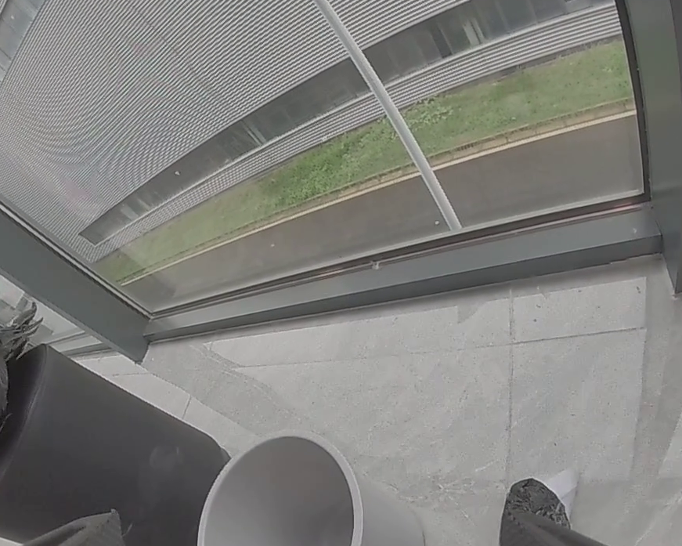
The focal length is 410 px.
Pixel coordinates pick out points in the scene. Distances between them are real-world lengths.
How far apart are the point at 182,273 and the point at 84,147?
0.427 meters

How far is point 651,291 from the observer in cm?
54.4

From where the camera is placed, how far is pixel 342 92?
582 millimetres

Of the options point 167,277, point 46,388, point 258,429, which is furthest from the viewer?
point 167,277

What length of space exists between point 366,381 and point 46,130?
0.842 metres

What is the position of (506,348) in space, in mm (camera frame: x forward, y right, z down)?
(628, 267, 117)

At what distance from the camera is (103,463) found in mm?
496

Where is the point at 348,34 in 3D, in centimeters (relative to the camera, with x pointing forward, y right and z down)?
(51.0, 1.4, -31.7)

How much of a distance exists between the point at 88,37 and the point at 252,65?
0.950ft

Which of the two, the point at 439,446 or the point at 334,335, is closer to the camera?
the point at 439,446

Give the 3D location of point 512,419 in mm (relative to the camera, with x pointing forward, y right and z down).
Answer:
(552, 254, 208)

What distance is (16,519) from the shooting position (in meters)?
0.396

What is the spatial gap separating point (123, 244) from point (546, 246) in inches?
38.72

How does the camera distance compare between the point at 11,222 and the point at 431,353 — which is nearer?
the point at 431,353

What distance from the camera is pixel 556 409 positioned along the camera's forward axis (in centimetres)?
52.5

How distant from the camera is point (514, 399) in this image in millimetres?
569

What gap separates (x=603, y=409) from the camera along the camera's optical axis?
19.20 inches

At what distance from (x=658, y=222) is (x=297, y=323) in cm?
74.2

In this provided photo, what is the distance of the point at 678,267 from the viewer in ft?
1.591

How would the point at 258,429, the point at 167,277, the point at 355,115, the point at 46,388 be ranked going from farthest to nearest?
the point at 167,277
the point at 258,429
the point at 355,115
the point at 46,388

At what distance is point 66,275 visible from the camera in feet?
3.598

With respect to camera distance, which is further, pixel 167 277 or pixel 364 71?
pixel 167 277

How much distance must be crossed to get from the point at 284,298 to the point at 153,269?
411mm
